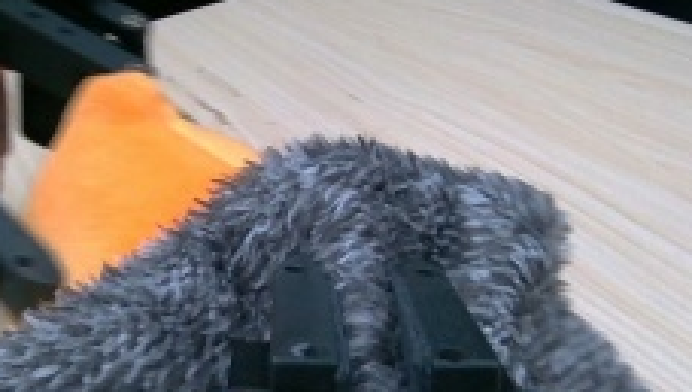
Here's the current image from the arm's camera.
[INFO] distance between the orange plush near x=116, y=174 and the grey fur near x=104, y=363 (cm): 9
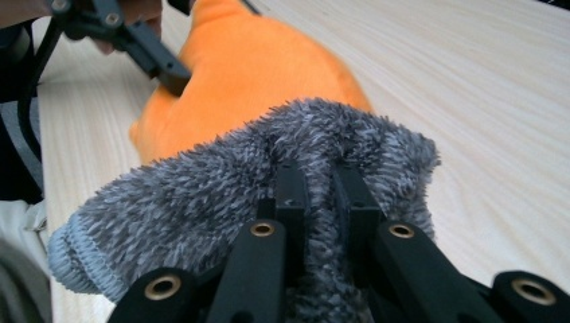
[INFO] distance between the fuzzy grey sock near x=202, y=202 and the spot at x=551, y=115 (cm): 30
